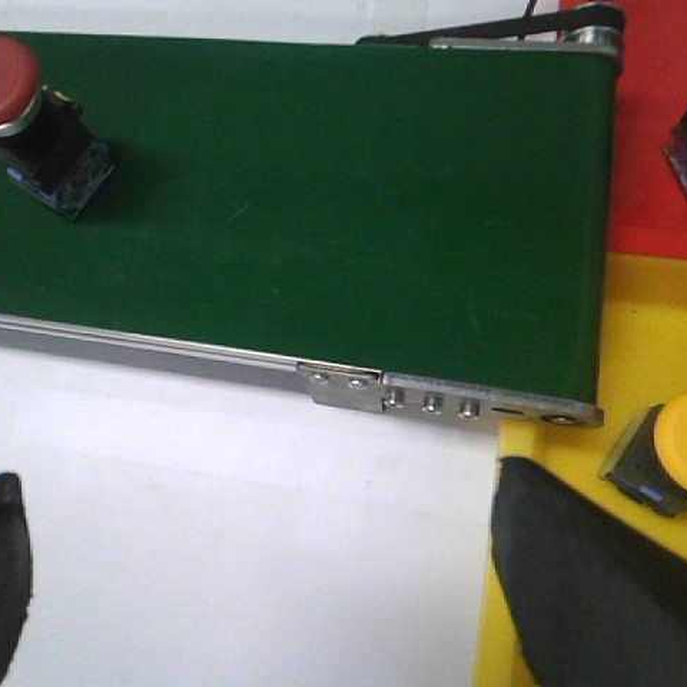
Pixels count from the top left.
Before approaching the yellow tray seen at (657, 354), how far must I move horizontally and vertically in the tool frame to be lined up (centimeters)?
Right 17.8 cm; down 5.3 cm
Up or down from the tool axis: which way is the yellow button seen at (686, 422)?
Down
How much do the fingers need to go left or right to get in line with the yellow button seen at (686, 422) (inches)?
Right 5.6 in
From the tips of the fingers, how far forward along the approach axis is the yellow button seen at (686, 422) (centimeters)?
11.8 cm
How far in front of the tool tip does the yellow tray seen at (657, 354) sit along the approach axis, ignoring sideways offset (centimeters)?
20.0 cm
